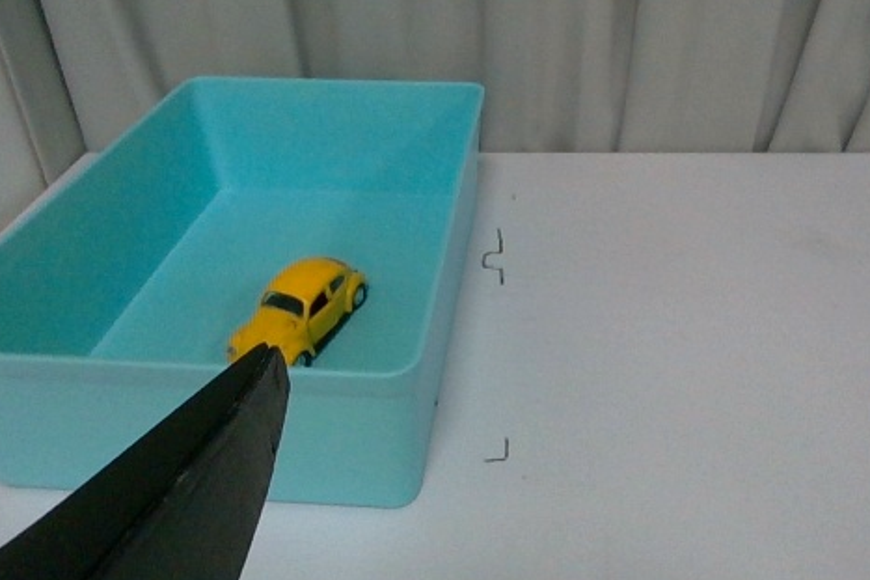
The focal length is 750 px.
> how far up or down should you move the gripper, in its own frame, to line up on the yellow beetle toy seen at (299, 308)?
down by 7.8 inches
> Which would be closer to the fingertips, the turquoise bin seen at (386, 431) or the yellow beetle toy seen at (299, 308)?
the turquoise bin
